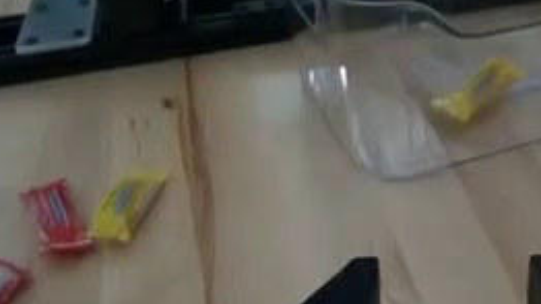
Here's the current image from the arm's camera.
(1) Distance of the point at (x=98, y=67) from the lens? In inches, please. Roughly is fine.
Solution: ~19 in
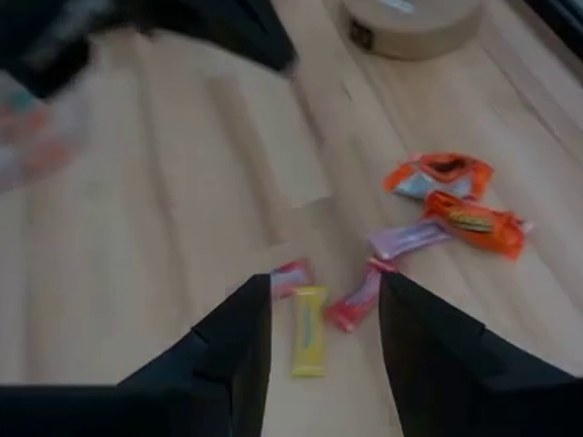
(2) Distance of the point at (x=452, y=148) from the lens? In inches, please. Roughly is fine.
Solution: ~15 in
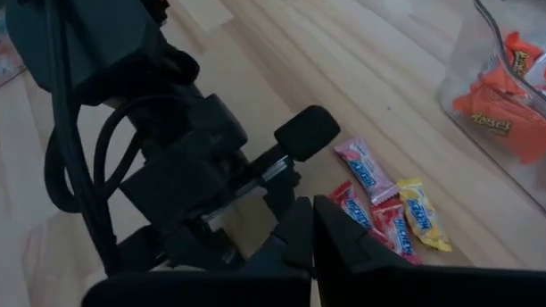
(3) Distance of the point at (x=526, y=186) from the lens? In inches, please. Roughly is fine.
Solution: ~9 in
